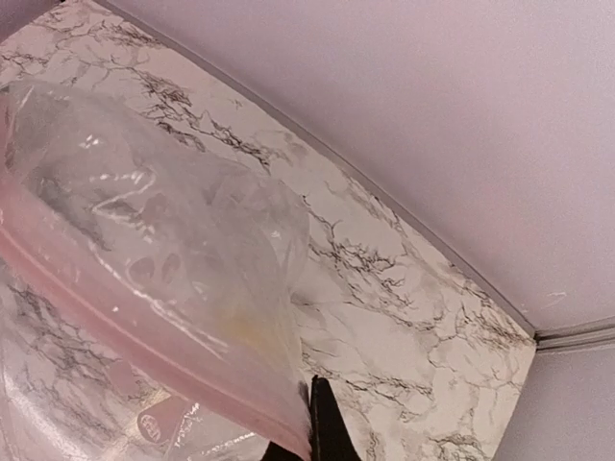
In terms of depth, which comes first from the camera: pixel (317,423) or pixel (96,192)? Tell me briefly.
That's pixel (317,423).

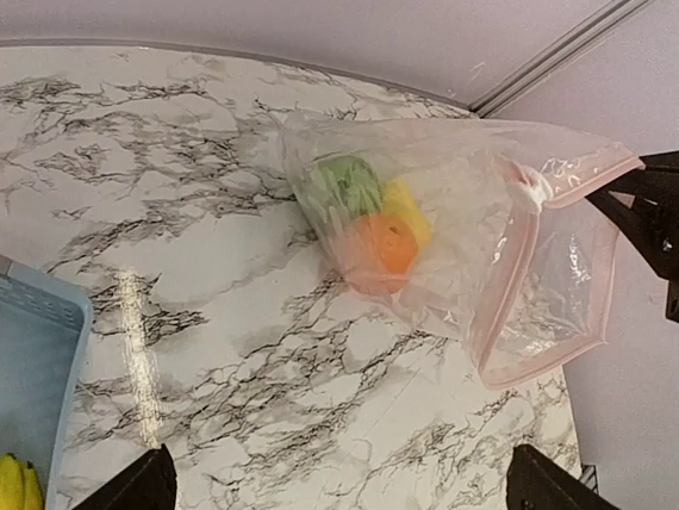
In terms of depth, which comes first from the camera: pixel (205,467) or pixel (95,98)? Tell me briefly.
That's pixel (205,467).

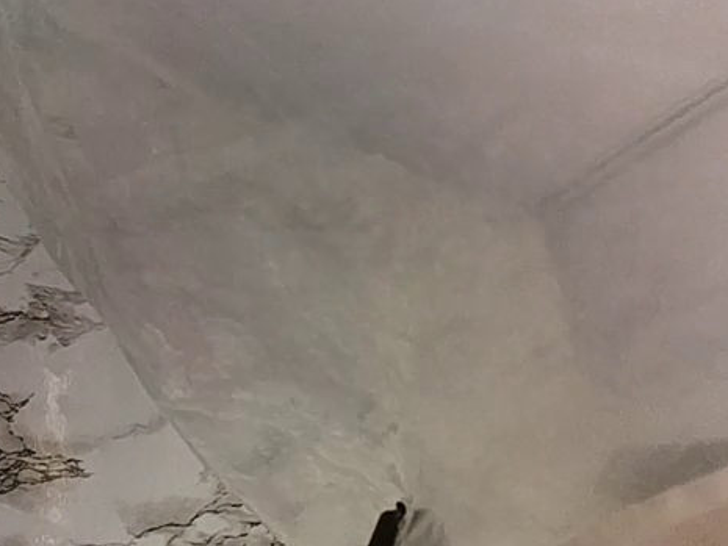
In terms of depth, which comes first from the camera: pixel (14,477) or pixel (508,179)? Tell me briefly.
That's pixel (14,477).

